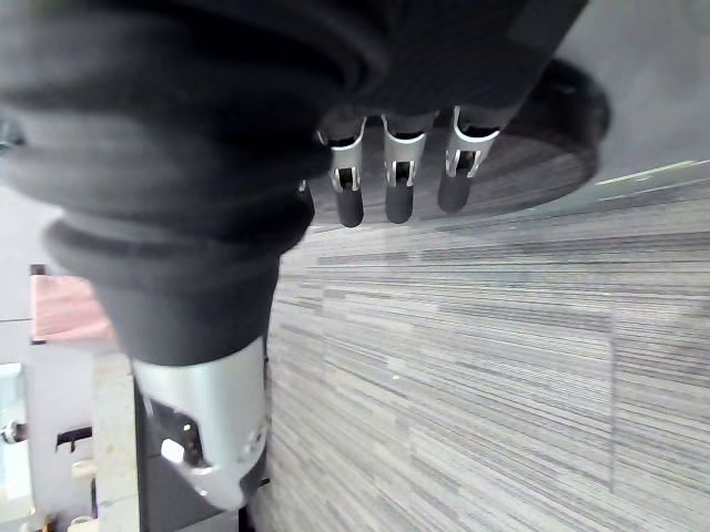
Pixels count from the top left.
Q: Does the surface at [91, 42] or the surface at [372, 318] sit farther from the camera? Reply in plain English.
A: Of the surface at [91, 42] and the surface at [372, 318], the camera is farther from the surface at [372, 318].
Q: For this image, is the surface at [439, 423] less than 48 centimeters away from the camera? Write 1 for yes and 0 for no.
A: 0
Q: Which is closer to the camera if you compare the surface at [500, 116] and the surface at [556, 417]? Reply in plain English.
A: Of the surface at [500, 116] and the surface at [556, 417], nearest the camera position is the surface at [500, 116].
